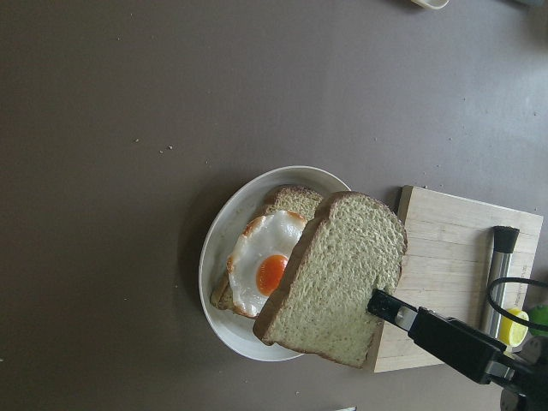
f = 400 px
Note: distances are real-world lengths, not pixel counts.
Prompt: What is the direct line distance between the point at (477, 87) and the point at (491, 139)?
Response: 3.2 inches

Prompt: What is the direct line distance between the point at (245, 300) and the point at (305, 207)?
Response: 4.3 inches

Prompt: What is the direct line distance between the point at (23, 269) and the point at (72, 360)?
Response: 3.4 inches

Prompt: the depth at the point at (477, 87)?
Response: 21.3 inches

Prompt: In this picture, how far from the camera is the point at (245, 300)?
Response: 14.6 inches

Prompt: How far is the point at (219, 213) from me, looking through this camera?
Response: 13.7 inches

